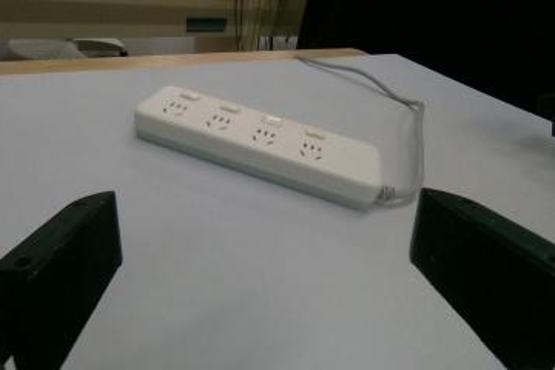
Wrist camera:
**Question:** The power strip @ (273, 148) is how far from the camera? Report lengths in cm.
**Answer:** 27.8

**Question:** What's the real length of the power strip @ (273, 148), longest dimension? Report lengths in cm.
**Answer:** 21.5

